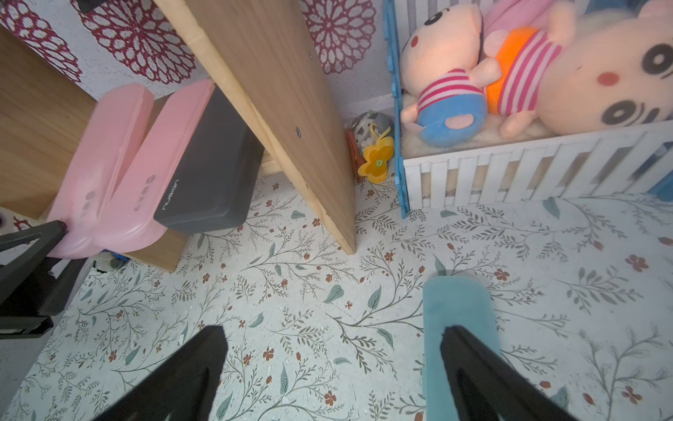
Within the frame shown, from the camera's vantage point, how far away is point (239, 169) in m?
0.180

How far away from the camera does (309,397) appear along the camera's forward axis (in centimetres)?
29.4

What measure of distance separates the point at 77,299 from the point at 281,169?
687 millimetres

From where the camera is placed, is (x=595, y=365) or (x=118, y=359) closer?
(x=595, y=365)

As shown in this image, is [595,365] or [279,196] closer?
[595,365]

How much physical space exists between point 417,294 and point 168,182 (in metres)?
0.308

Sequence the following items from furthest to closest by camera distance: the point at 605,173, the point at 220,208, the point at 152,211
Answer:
the point at 605,173, the point at 152,211, the point at 220,208

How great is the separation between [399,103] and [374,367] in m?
0.346

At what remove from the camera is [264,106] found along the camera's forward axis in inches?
6.81

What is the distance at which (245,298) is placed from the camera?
0.398 metres

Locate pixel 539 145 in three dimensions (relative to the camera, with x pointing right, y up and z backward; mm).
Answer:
(219, 60, -249)

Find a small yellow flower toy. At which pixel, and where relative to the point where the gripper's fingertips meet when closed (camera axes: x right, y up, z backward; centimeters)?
(377, 162), offset (7.4, 12.0, -30.2)

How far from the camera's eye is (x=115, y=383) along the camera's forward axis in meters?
0.402

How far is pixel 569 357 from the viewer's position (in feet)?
0.775

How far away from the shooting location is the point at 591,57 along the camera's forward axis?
225 millimetres

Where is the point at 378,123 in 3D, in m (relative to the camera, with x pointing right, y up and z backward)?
(0.075, 0.129, -0.394)

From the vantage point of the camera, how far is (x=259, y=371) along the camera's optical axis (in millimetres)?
331

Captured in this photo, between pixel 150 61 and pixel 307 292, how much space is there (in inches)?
22.28
